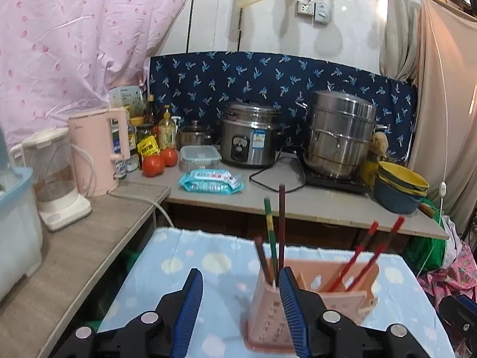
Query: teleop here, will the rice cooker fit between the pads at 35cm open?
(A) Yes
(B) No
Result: A
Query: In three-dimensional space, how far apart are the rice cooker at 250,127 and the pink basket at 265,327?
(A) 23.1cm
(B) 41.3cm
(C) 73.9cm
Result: C
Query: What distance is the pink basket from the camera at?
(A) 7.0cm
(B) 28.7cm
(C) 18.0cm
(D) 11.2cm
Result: B
